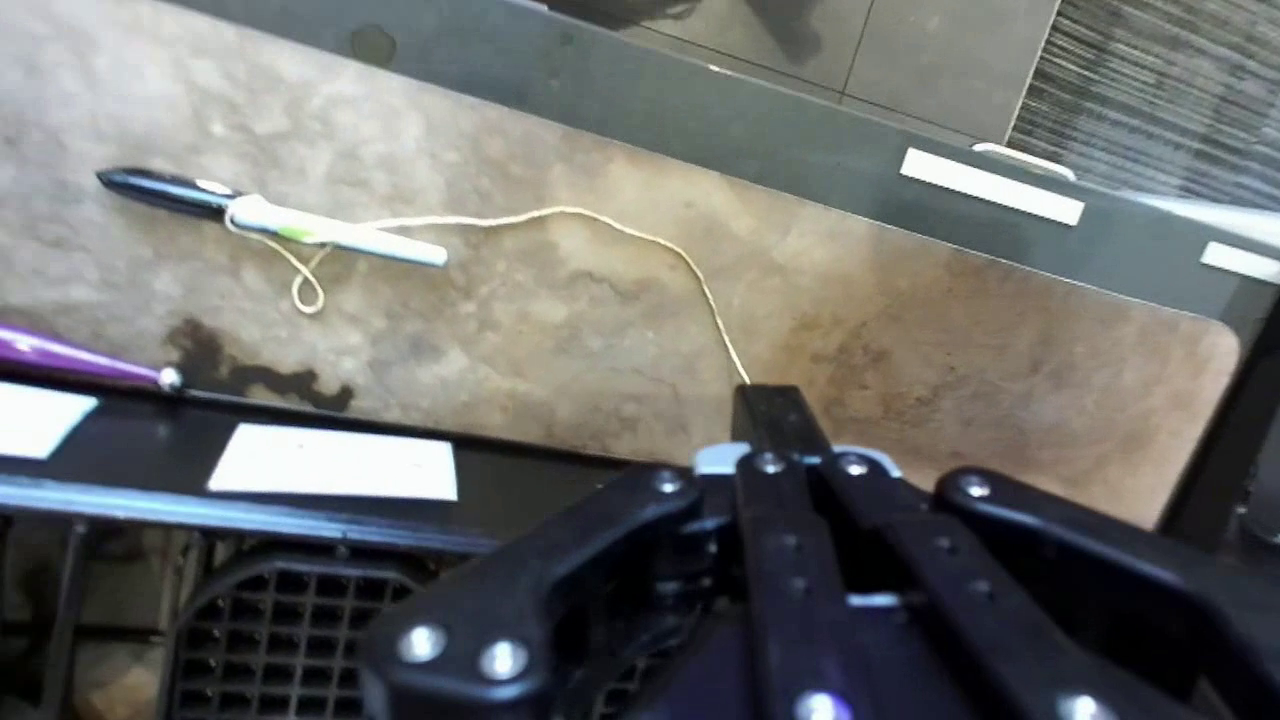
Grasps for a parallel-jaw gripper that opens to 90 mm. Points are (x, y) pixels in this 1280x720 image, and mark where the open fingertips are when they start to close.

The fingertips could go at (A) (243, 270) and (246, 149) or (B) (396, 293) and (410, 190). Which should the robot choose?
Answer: A

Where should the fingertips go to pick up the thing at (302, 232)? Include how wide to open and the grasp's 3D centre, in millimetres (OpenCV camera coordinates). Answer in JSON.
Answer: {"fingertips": [[251, 257], [261, 170]], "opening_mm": 38, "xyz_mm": [-165, -63, 315]}

